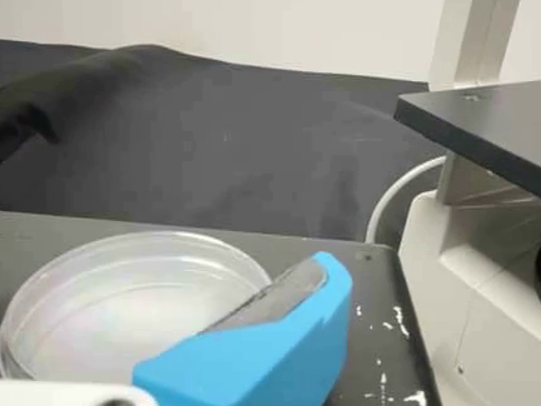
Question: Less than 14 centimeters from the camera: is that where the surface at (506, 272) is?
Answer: No.

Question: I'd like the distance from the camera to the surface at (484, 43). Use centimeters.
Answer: 30.2 centimeters.

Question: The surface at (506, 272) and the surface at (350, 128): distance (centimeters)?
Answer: 50.8 centimeters.

